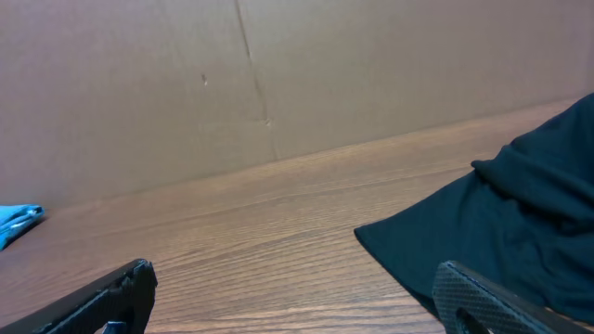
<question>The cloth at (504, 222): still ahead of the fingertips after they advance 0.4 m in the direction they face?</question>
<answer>No</answer>
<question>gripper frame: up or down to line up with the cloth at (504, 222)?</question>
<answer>Down</answer>
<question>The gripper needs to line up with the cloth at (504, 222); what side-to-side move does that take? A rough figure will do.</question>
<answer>0.22 m to the right</answer>
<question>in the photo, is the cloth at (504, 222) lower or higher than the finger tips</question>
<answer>Higher</answer>
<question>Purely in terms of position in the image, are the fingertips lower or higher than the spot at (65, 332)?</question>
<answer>Higher</answer>
